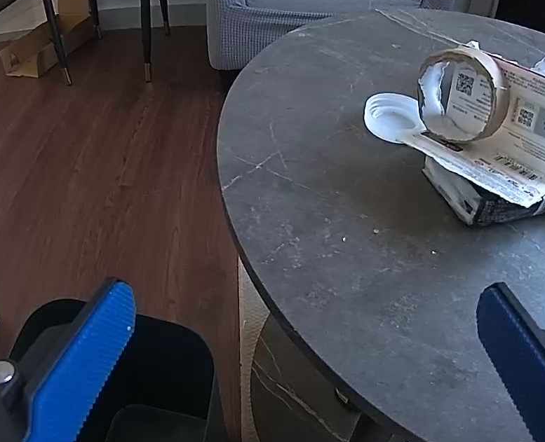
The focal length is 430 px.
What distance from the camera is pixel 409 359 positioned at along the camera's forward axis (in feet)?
0.49

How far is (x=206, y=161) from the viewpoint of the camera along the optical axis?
1.04 meters

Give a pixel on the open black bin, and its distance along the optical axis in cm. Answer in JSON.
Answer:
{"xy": [138, 434], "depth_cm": 58.8}

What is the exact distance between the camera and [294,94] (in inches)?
10.90

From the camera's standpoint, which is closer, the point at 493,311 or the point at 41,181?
the point at 493,311

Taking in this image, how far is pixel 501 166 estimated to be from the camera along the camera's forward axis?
19.3cm

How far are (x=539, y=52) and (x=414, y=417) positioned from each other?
0.40 metres

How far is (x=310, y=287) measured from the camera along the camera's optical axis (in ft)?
0.57

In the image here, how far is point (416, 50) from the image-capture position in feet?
1.11

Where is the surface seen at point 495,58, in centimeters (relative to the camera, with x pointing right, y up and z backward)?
(11.1, 7.9, -18.3)

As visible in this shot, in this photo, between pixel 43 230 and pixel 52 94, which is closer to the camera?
pixel 43 230

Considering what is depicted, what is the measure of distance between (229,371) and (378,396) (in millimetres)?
579

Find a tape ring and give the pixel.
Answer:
(461, 101)

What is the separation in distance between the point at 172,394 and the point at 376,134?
1.607 ft

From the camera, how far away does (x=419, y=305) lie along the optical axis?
6.59 inches

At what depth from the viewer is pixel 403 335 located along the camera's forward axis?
0.519ft

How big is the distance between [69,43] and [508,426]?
5.715ft

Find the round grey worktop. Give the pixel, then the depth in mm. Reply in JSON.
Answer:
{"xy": [377, 259], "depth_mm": 184}

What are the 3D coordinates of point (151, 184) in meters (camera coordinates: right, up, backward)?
(-0.283, 0.080, -0.981)

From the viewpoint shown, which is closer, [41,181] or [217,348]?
[217,348]
